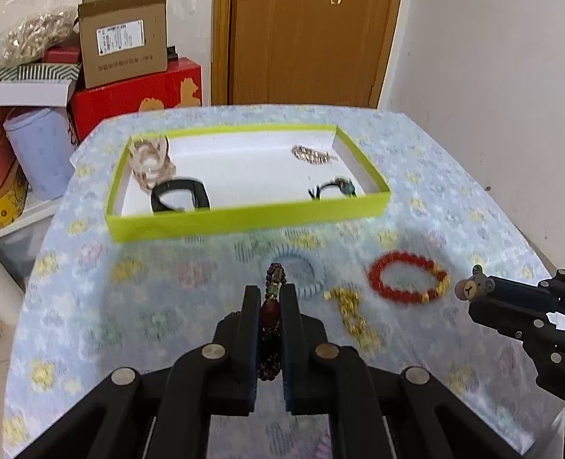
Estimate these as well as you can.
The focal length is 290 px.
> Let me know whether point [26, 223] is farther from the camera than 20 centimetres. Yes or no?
Yes
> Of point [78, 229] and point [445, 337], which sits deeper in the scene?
Point [78, 229]
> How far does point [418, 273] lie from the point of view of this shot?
25.5 centimetres
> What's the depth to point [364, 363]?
7.5 centimetres
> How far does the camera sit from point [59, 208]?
25.9 centimetres
